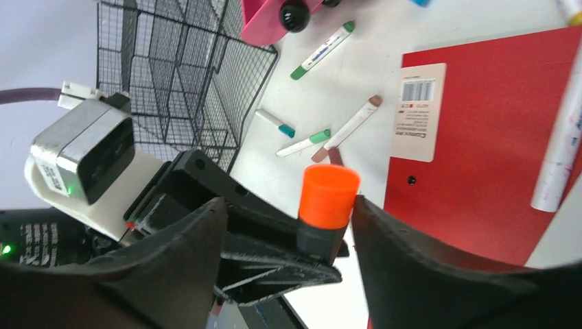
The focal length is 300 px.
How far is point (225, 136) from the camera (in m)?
0.648
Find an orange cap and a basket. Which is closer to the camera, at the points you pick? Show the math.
Orange cap: pixel (330, 181), depth: about 14.2 cm
Basket: pixel (174, 56), depth: about 76.8 cm
Comparison: 14.2 < 76.8
Answer: orange cap
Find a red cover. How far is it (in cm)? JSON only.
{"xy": [465, 202], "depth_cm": 22.1}
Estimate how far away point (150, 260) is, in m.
0.071
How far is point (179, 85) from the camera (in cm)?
79.9
